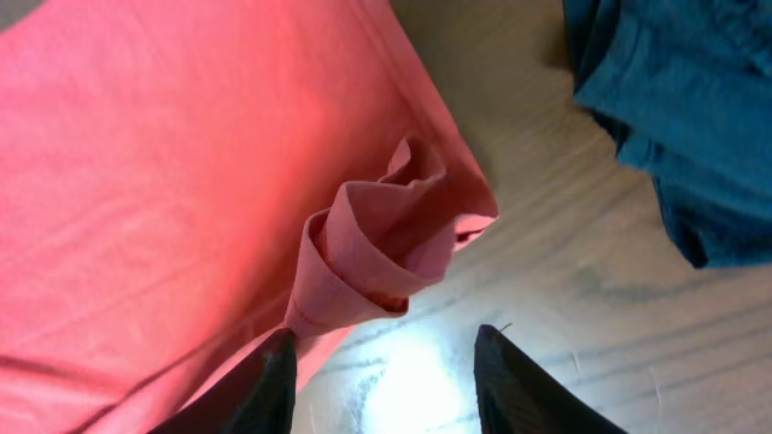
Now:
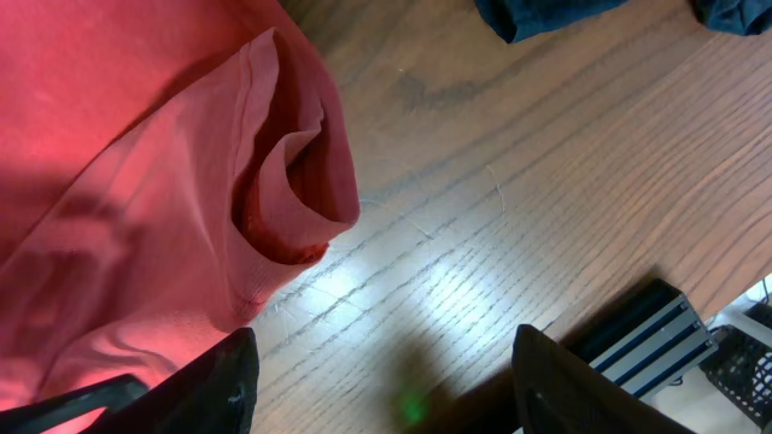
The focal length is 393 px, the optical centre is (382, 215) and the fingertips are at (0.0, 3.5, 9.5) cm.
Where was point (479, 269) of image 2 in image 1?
out of view
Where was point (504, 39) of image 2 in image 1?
[691, 262]
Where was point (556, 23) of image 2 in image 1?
[749, 261]
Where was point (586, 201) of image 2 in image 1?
out of view
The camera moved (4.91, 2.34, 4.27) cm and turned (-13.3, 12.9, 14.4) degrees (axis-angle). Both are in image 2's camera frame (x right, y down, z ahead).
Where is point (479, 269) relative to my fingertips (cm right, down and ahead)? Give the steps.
Match in image 1: out of view, so can't triangulate
Depth by eye ≈ 23.6 cm
Right of the camera = (x - centre x) × depth / focal length = (479 - 382) × 23.6 / 393 = 5.8 cm
Down from the camera = (y - centre y) × depth / focal length = (269 - 215) × 23.6 / 393 = 3.2 cm
From the fingertips = (right, down, depth) - fingertips = (5.8, 3.2, 23.6) - (0.0, 3.5, 9.5) = (5.8, -0.3, 14.1) cm
If I closed now, would that point be between the fingertips? no
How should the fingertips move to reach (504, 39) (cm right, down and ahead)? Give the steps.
Match in image 1: (691, 262)
Lens distortion: small
With the camera's turn undone = (691, 262) rotated by (13.3, -12.9, -14.4) degrees = (563, 111)
Parallax in y = 111 - 39 = 72 px
Pixels from centre = 111 - 215 = -104 px
Depth = (focal length × move down - pixels from centre × move ahead) / parallax = (393 × 2.34 - (-104) × 4.27) / 72 = (919.62 - (-444.08)) / 72 = 1363.7 / 72 = 18.9 cm
Right of the camera = (x - centre x) × depth / focal length = (504 - 382) × 18.9 / 393 = 5.9 cm
Down from the camera = (y - centre y) × depth / focal length = (39 - 215) × 18.9 / 393 = -8.5 cm
From the fingertips = (right, down, depth) - fingertips = (5.9, -8.5, 18.9) - (0.0, 3.5, 9.5) = (5.9, -12.0, 9.4) cm
If I closed now, would that point be between the fingertips? no
